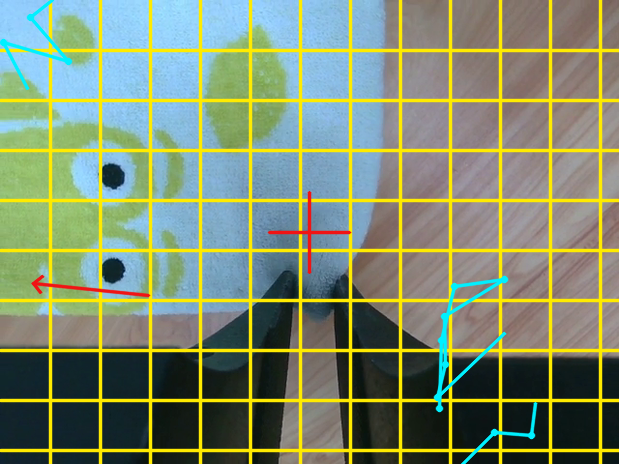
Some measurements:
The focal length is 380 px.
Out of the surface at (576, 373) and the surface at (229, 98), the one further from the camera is the surface at (229, 98).
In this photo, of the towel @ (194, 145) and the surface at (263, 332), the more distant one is the towel @ (194, 145).
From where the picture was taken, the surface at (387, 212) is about 15 centimeters away.
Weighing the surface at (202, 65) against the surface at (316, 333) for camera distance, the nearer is the surface at (202, 65).
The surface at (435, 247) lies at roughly 15 centimeters from the camera.
